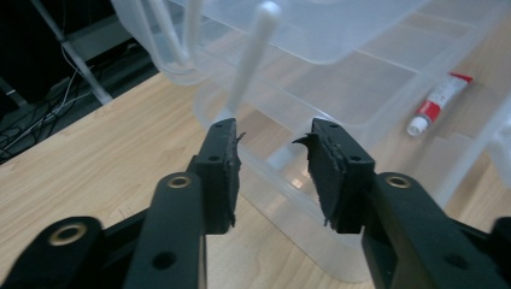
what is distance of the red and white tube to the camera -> approx. 29.9 cm
